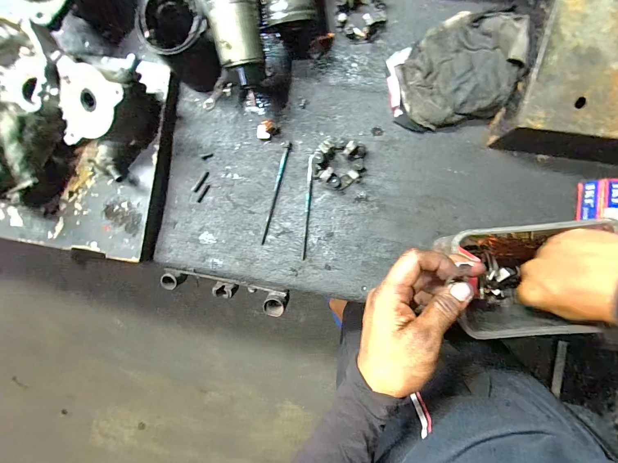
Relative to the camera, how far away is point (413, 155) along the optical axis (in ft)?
1.315

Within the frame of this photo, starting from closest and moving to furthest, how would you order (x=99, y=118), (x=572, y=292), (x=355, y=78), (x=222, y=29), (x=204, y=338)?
(x=572, y=292) < (x=222, y=29) < (x=99, y=118) < (x=355, y=78) < (x=204, y=338)

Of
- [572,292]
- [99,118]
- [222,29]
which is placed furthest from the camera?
[99,118]

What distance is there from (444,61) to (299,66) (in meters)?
0.189

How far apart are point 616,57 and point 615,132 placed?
72 millimetres

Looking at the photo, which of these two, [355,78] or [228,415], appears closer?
[355,78]

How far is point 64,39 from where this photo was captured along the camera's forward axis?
1.487 feet

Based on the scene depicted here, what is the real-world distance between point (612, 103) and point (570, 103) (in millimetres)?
38

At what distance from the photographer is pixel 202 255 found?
17.08 inches

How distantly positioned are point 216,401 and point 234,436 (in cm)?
22.8

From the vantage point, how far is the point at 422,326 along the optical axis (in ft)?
0.796

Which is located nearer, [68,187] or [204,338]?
[68,187]

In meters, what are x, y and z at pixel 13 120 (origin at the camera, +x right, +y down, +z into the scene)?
(-0.341, -0.128, 0.346)

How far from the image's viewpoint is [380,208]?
0.409m

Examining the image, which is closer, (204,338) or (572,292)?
(572,292)

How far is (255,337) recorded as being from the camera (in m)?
1.665

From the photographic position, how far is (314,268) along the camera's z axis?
1.372ft

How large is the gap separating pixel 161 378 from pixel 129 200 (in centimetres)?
160.3

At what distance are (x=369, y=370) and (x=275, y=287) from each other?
203mm

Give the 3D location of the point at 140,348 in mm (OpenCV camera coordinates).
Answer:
(-863, 599, 1530)

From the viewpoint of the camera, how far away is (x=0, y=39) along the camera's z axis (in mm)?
382

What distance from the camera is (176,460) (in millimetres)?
1690

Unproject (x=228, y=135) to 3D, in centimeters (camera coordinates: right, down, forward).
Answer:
(-11.6, -13.8, 43.1)
